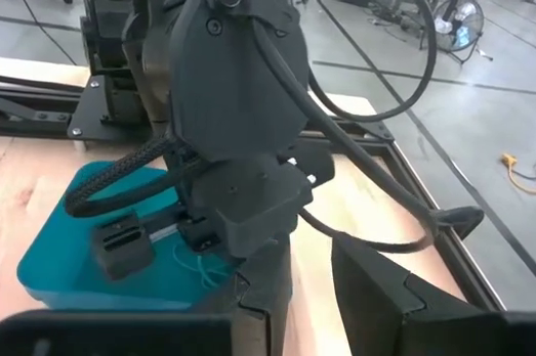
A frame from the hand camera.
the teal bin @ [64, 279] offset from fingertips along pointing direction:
12 cm
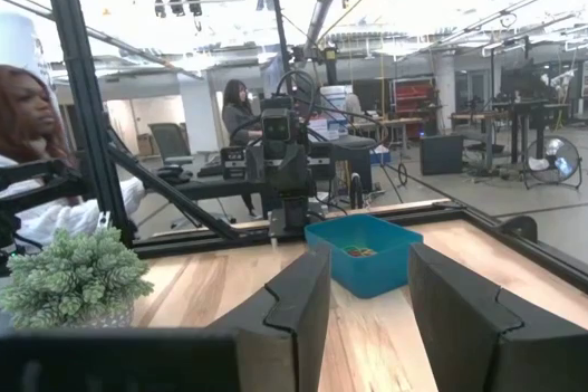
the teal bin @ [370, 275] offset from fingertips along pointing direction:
34 cm
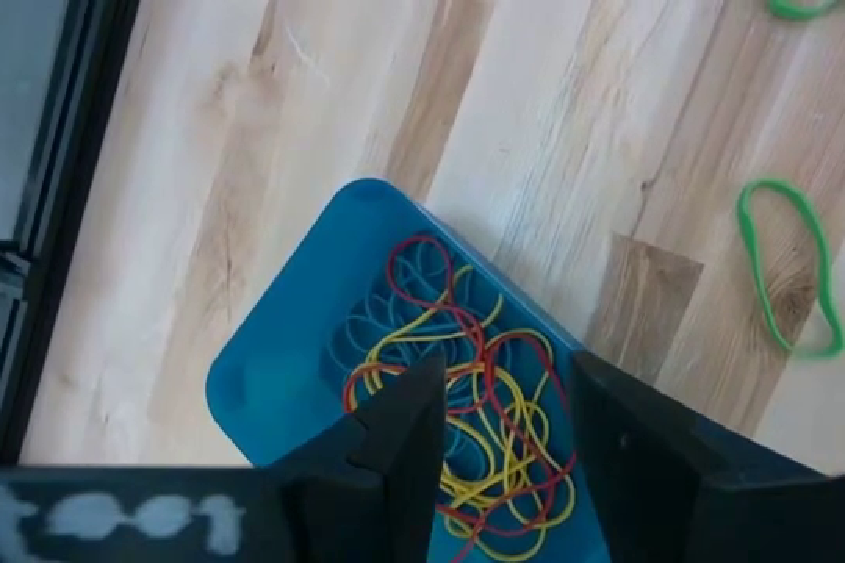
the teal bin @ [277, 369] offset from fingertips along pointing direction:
12 cm
